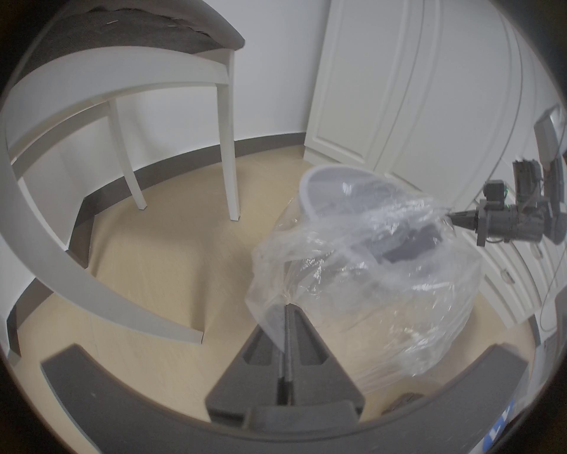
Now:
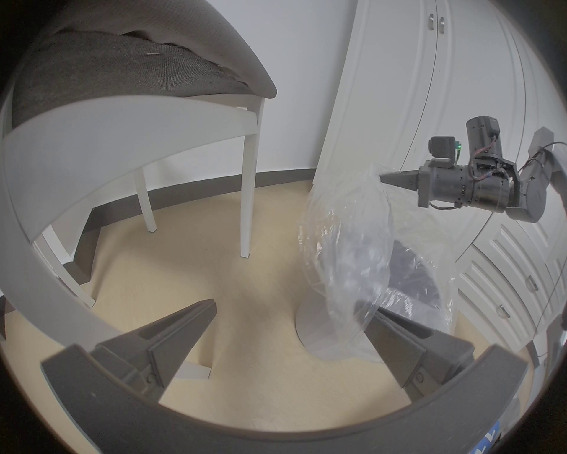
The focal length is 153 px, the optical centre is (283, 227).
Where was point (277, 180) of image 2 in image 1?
[266, 146]
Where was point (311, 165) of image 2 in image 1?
[301, 129]
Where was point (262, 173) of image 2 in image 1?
[250, 139]
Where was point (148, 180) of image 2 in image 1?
[133, 160]
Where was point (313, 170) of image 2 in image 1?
[303, 134]
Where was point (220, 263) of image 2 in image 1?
[210, 228]
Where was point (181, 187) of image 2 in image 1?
[167, 162]
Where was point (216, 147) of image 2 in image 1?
[198, 117]
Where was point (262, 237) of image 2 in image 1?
[253, 200]
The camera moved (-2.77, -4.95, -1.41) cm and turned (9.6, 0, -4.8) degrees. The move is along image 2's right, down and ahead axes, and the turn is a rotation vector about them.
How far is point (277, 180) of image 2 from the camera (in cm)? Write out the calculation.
Same point in image 1: (266, 146)
Lens distortion: too large to triangulate
Depth ~ 93.2 cm
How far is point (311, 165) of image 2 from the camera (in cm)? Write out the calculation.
Same point in image 1: (301, 129)
Lens distortion: too large to triangulate
Depth ~ 105.6 cm
